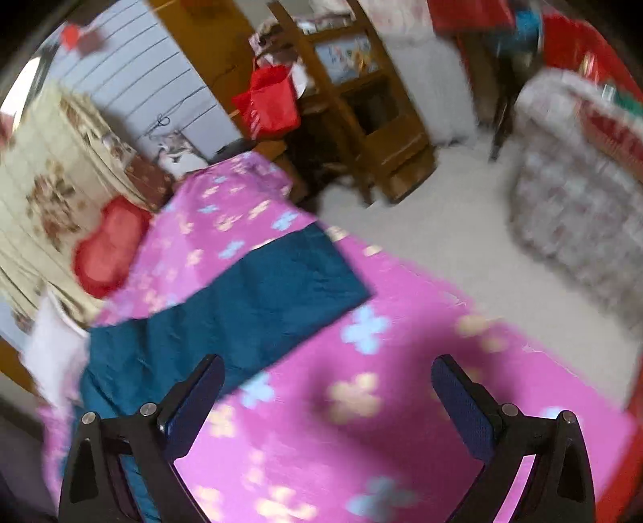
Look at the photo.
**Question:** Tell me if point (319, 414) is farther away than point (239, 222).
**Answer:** no

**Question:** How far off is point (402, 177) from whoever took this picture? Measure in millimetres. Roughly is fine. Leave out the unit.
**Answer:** 870

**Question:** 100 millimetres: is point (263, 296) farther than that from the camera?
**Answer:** yes

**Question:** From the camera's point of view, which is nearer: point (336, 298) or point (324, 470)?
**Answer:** point (324, 470)

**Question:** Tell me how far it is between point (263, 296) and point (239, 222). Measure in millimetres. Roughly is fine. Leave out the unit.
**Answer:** 228

